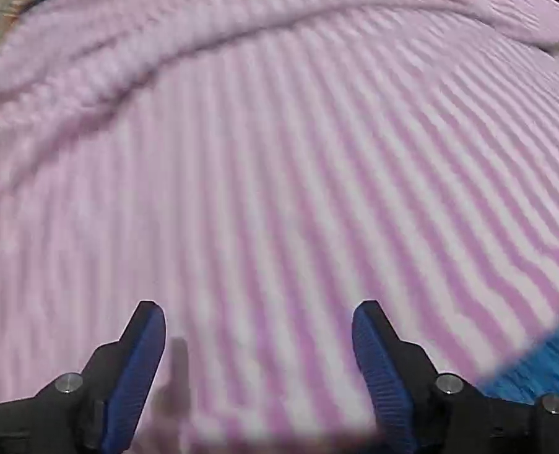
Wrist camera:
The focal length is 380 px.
- Along the viewing direction, how far away is the pink-and-white striped pants at pixel (270, 161)? I need it in mm.
- 176 mm
- How far away from the viewer does point (304, 453) sit? I need it in mm.
- 115 mm
- So how far is the pink-and-white striped pants at pixel (270, 161) from point (304, 453)? I need it in mm.
- 125 mm
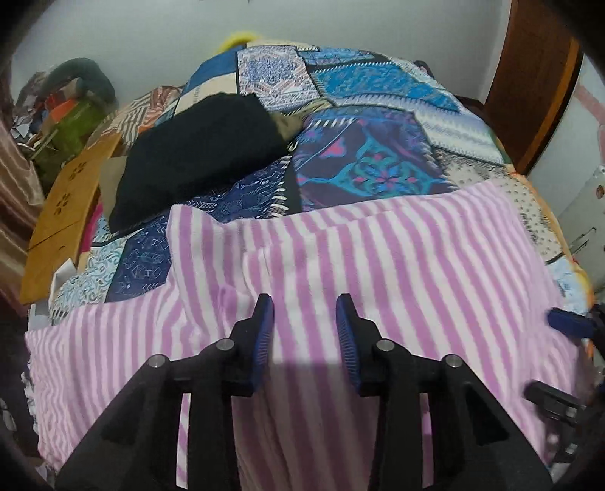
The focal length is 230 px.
- Along the viewing direction, how far away is point (229, 224)? I need it in mm.
- 146 mm
- How far away from the viewer does the black cushion at pixel (196, 151) sit? I need it in mm.
- 247 mm
- So how far is the black cushion at pixel (196, 151) from point (468, 88)? I need it in mm.
- 2395 mm
